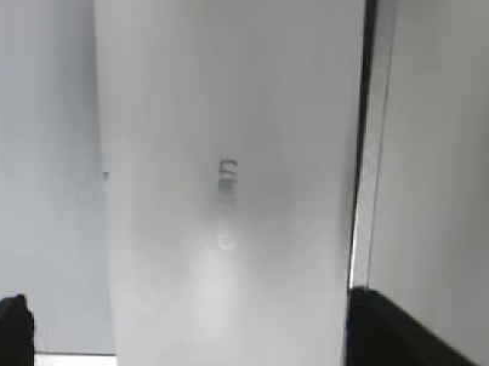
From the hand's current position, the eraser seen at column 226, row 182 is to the right.
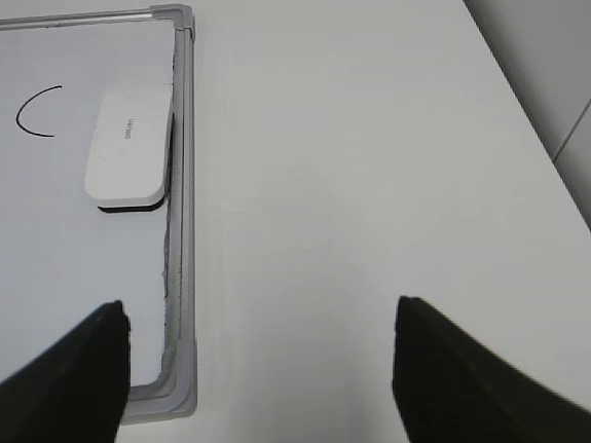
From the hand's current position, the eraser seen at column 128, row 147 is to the left.
